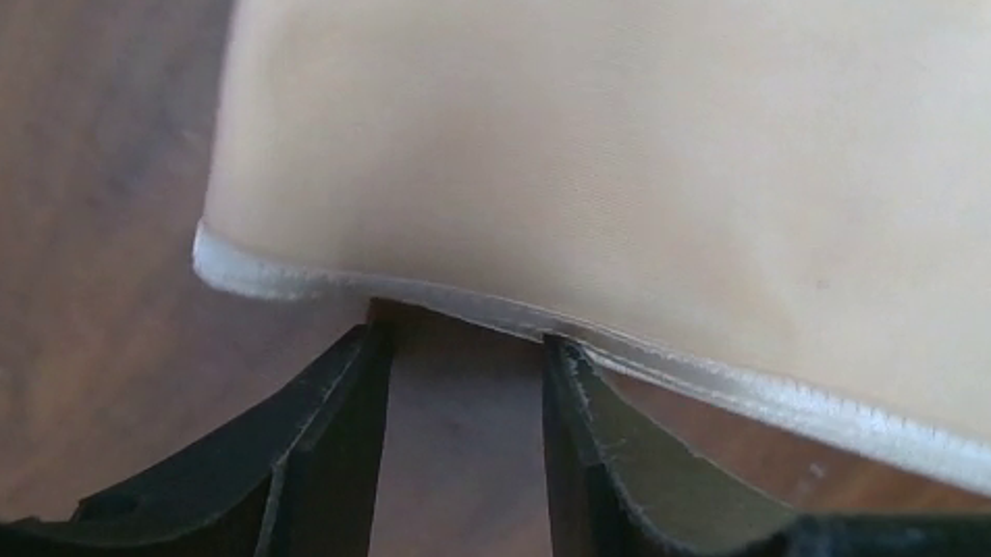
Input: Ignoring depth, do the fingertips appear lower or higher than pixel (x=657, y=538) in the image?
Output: In the image, the fingertips appear higher than pixel (x=657, y=538).
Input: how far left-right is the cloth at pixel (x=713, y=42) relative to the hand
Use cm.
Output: 4cm right to line up with the cloth at pixel (x=713, y=42).
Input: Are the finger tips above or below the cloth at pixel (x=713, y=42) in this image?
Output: The finger tips appear below the cloth at pixel (x=713, y=42) in the image.
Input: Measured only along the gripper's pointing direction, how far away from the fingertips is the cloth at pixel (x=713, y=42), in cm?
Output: That'd be 3cm.
